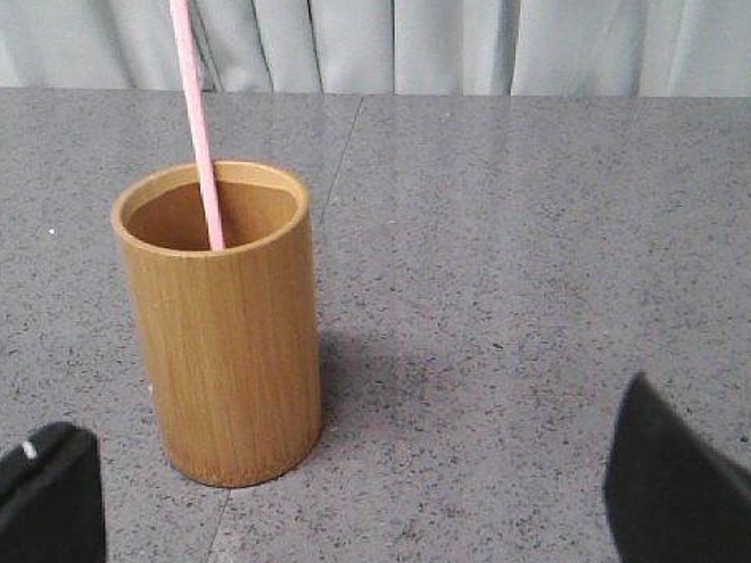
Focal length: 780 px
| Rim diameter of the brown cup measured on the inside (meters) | 0.075 m |
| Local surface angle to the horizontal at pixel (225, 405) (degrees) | 90° |
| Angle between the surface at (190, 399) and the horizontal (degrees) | 90° |
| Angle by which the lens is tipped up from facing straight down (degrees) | 54° |
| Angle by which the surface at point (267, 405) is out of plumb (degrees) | 0° |
